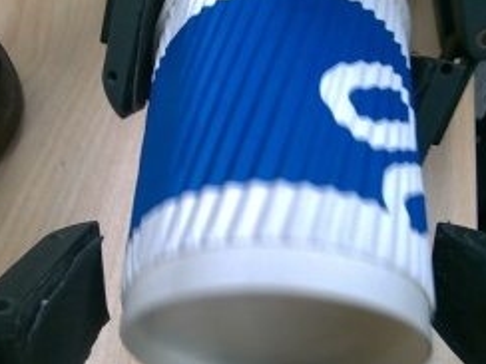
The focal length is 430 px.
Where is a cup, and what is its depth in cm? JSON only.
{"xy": [275, 183], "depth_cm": 7.3}
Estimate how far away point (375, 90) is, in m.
0.08
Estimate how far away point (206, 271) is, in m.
0.07
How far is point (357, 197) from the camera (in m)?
0.07
